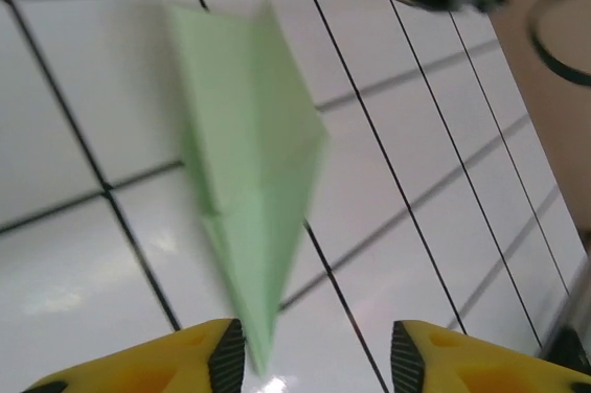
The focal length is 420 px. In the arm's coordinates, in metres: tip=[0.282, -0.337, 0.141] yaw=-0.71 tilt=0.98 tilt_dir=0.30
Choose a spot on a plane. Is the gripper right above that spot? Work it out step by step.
Plane: at (253, 176)
Spot straight below the gripper: (139, 330)
Gap right in the image ~ 0.055 m
Gap up in the image ~ 0.088 m
Image right, in the arm's axes = (cos(yaw), sin(yaw)) = (cos(-0.71), sin(-0.71)) = (0.758, -0.652)
Image up, in the arm's axes = (-sin(yaw), cos(yaw)) = (0.652, 0.758)
Move = gap right * image right + gap up * image up = 0.055 * (0.758, -0.652) + 0.088 * (0.652, 0.758) = (0.099, 0.031) m
Goal = tip + move = (0.282, -0.337) + (0.099, 0.031) = (0.381, -0.306) m
Distance to move = sqrt(0.099**2 + 0.031**2) = 0.104 m
Lined up (within 0.02 m)? 0.104 >= 0.02, so no
